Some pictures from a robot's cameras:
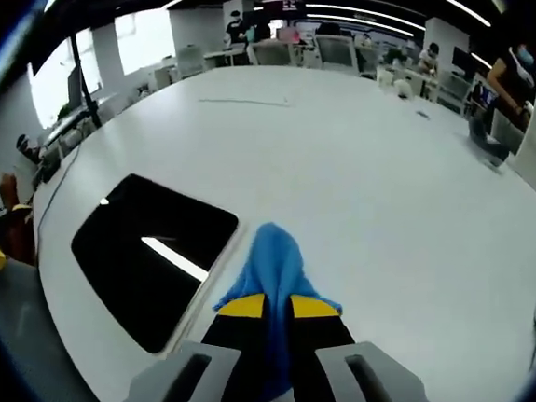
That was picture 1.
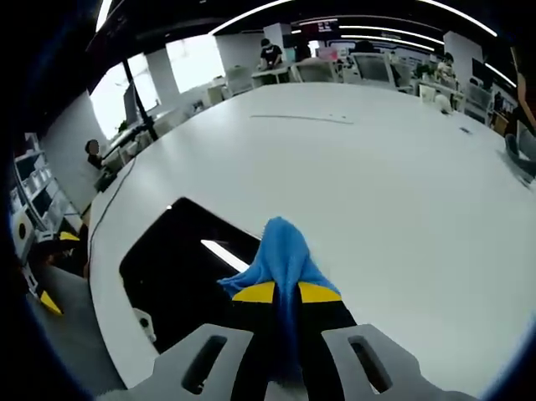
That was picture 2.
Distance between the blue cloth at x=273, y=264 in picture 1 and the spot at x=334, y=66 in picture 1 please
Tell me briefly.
Around 1918 mm.
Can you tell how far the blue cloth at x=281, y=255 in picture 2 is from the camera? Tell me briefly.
Close to 118 mm.
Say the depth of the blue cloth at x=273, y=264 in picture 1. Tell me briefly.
Depth: 116 mm.
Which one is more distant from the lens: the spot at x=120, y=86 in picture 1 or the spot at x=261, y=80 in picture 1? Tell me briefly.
The spot at x=120, y=86 in picture 1 is deeper.
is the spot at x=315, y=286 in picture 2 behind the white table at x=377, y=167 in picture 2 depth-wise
no
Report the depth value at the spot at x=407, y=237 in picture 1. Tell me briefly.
165 mm from the camera.
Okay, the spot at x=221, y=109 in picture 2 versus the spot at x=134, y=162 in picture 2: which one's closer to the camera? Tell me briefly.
The spot at x=134, y=162 in picture 2, it seems.
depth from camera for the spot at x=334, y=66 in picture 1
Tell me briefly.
The depth is 1427 mm.
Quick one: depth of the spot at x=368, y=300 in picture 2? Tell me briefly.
Approximately 109 mm.
